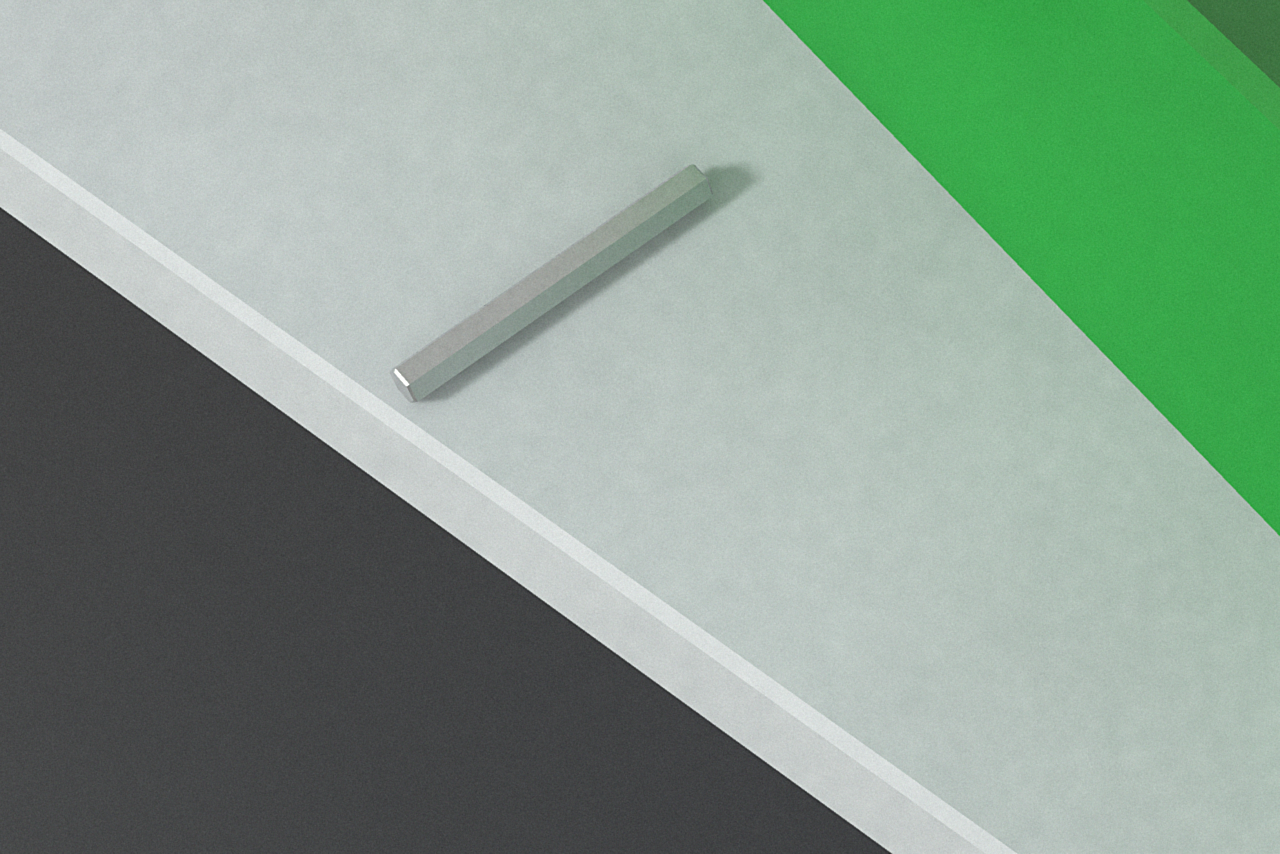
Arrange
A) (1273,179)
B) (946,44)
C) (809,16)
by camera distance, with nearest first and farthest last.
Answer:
(1273,179) → (946,44) → (809,16)

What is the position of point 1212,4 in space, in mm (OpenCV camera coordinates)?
(93, -68, 387)

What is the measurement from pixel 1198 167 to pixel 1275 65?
3.18 inches

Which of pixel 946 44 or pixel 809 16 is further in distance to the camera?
pixel 809 16

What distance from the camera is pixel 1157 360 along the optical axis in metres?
0.349

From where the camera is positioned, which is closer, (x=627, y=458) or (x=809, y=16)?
(x=627, y=458)

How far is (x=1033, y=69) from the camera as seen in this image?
33.1 cm

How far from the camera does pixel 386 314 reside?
0.365 m

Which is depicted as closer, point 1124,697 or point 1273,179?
point 1273,179

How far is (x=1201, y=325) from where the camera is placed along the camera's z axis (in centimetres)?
33.3

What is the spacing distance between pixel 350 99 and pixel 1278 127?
155 millimetres

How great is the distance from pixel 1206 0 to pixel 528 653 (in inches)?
29.96

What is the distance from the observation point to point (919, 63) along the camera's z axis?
358mm

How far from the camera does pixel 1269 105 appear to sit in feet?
0.959

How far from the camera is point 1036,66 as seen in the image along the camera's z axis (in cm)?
33.0

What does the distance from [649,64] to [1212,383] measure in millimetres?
106

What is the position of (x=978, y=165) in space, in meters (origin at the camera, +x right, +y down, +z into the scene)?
(0.051, -0.039, 0.361)

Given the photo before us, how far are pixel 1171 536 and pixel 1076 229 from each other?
4.7 centimetres

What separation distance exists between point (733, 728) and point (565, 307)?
2.71 inches

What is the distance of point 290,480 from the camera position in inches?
45.42

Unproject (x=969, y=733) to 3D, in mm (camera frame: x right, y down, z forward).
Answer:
(46, 43, 335)

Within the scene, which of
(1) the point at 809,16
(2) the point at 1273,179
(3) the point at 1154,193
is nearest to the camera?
(2) the point at 1273,179

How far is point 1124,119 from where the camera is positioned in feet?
1.046
